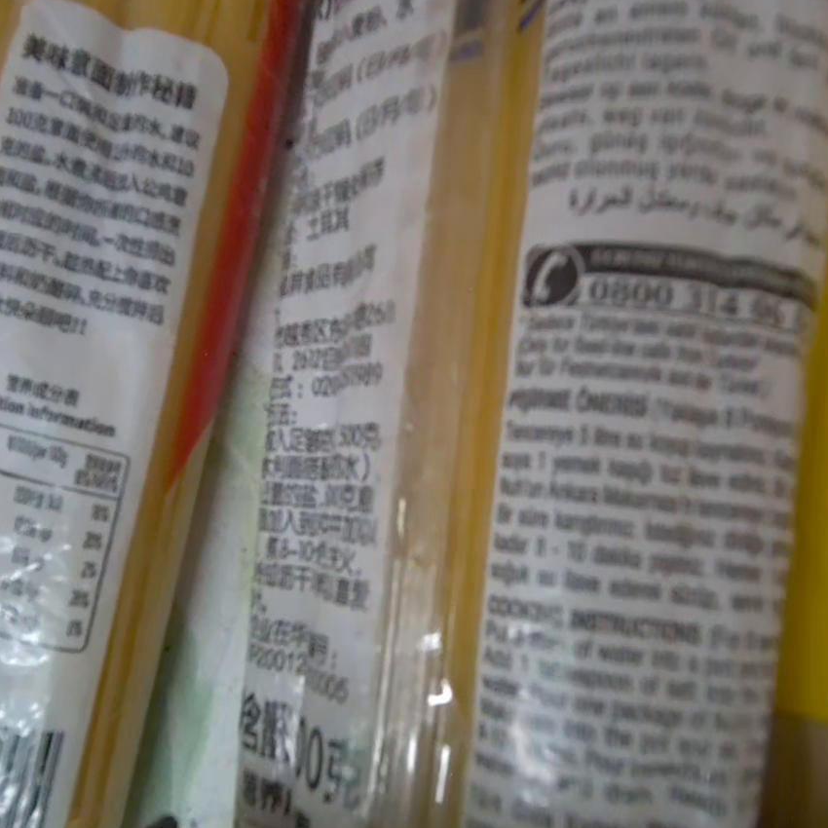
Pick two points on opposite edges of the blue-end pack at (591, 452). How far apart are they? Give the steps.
Physical span ≈ 7.2 cm
Endpoints: (267, 423), (799, 472)
Span in the image = √((799 − 267)² + (472 − 423)²) = 534 px
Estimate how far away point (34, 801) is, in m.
0.10
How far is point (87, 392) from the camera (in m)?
0.10
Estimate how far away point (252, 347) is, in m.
0.12
